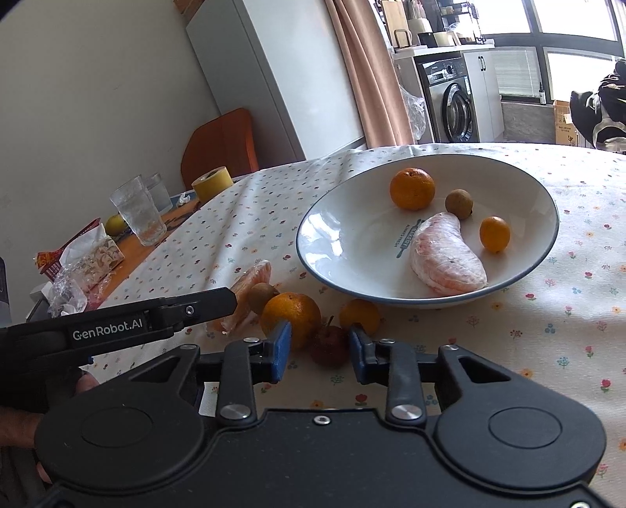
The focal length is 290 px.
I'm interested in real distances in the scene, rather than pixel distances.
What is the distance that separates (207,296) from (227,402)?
4.19 inches

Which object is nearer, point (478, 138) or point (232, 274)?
point (232, 274)

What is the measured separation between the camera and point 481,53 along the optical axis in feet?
5.129

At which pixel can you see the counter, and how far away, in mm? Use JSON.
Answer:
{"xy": [548, 332], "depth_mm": 126}

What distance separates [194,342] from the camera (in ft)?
0.719

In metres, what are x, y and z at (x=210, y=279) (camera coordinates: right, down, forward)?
(-0.110, 0.021, 0.276)

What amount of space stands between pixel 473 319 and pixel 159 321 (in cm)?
17.3

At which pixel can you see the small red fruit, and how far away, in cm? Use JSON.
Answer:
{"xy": [330, 346], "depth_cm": 16.0}

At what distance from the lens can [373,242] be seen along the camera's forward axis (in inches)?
9.61

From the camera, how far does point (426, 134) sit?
4.499ft

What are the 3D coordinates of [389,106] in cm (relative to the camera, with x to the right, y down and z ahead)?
(28.4, -64.0, 108.8)

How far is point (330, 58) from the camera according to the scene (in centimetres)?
93.2

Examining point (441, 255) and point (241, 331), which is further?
point (241, 331)

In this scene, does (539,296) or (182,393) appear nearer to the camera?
(182,393)

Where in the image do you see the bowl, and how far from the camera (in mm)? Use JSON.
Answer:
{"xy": [333, 250], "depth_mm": 232}

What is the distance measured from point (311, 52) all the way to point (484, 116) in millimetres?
1565

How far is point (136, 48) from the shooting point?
0.857 metres

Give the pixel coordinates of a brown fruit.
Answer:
[263, 296]

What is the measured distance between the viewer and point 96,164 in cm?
92.6

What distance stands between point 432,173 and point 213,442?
0.285 meters

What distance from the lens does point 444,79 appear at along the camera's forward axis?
134.3 centimetres
